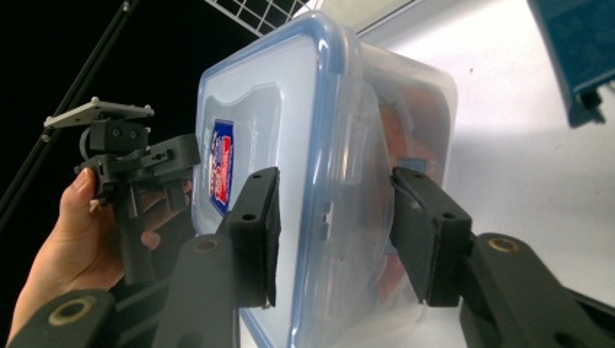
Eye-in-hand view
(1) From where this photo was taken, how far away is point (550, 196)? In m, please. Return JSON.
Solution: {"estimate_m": 0.119}
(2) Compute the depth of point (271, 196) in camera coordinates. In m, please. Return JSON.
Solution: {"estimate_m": 0.088}
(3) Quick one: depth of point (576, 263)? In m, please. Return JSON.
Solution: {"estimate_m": 0.105}
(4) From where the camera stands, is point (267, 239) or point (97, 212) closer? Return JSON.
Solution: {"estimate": "point (267, 239)"}
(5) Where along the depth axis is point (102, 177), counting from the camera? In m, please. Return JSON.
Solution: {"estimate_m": 0.243}
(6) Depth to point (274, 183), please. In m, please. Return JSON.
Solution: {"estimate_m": 0.097}
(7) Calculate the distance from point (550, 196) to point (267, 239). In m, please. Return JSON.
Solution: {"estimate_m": 0.111}
